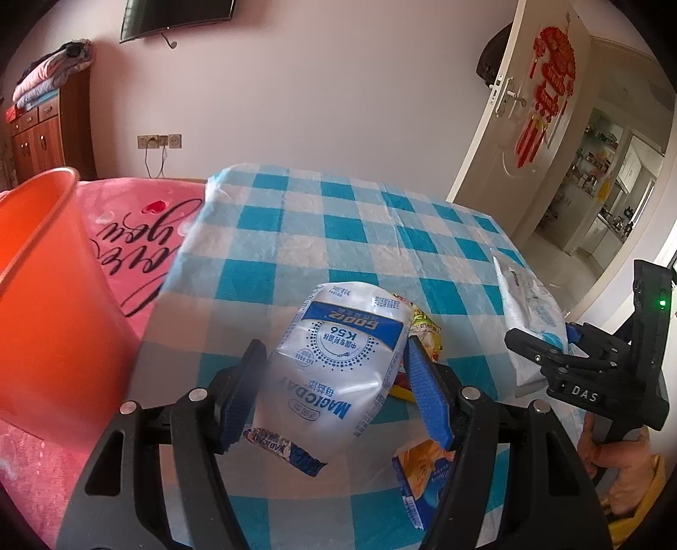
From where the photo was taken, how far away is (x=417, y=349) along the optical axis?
0.103 m

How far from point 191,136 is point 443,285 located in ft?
5.081

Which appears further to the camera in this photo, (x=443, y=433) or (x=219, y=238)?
(x=219, y=238)

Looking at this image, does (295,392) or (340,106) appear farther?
(340,106)

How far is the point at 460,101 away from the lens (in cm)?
108.4

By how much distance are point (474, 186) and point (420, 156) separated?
42.2 cm

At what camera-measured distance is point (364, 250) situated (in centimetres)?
32.7

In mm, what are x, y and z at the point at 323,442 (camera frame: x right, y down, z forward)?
(-4, 63, 84)

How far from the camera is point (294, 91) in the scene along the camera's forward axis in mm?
1081

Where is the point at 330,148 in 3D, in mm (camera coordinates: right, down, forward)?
(-22, -711, 1328)

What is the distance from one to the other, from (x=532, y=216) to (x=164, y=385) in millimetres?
2107

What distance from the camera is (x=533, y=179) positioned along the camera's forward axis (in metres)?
1.157

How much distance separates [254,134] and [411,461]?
59.45 inches

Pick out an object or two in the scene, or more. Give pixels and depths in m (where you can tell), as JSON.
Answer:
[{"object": "yellow snack wrapper", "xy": [425, 330], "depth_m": 0.207}, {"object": "orange bin", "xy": [51, 305]}, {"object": "orange packet", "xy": [419, 473], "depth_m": 0.135}, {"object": "checked tablecloth", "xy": [338, 227], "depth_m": 0.350}]

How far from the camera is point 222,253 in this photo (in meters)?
0.267

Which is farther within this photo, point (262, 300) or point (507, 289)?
point (262, 300)

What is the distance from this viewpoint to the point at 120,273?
1.071 feet

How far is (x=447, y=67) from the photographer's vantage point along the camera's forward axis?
94.8 centimetres
